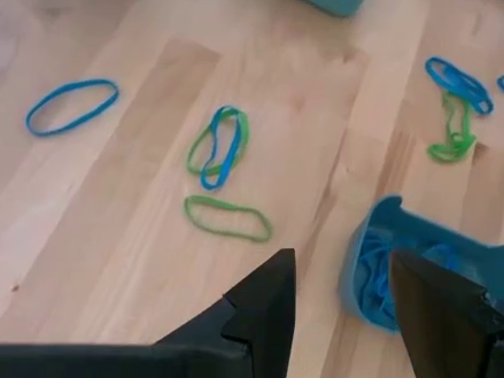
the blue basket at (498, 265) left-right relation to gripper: Right.
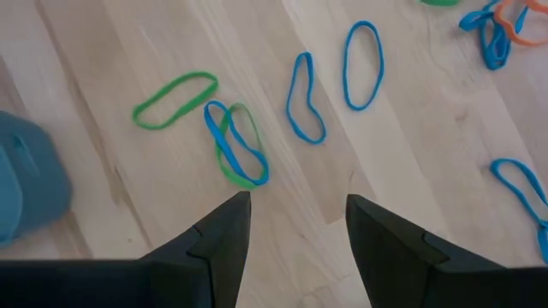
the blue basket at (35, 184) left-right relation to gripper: Left.
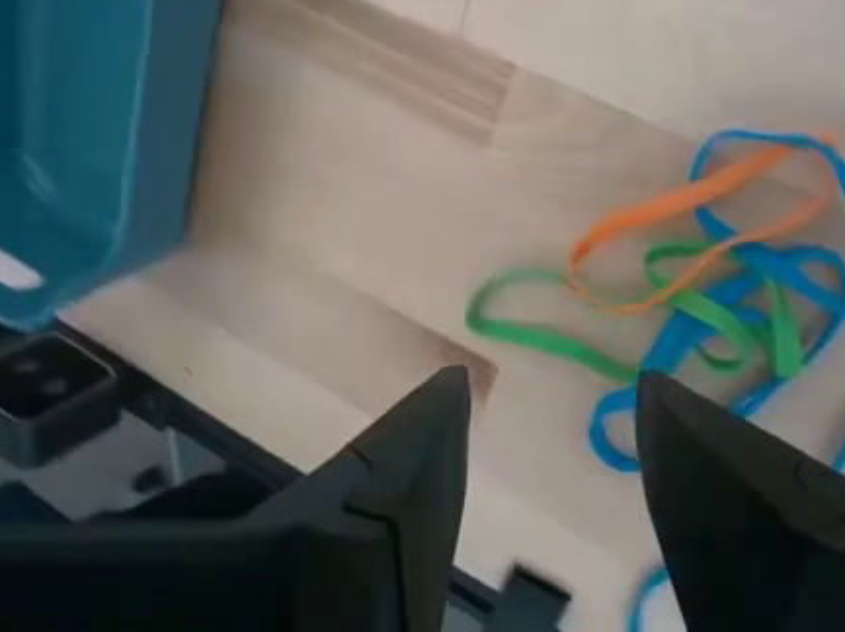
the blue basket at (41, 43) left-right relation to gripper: Left.
